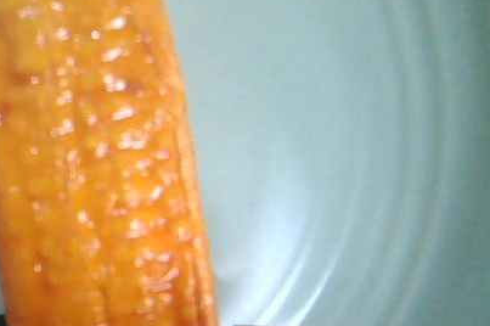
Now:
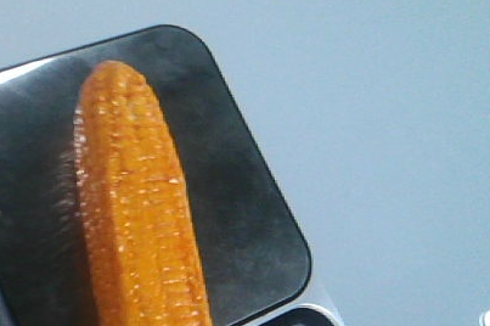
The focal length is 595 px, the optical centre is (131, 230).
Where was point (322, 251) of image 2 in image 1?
out of view
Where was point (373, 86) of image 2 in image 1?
out of view
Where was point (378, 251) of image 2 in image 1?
out of view
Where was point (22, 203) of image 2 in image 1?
out of view
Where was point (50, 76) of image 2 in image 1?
out of view
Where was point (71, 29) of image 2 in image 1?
out of view
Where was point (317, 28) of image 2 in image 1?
out of view
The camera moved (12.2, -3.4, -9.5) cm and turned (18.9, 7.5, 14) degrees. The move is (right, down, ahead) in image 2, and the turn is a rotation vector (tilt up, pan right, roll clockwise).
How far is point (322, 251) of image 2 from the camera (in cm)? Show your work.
In image 1: out of view, so can't triangulate
Depth ≈ 31.5 cm
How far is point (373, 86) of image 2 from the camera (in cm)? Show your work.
In image 1: out of view, so can't triangulate
Depth ≈ 35.1 cm
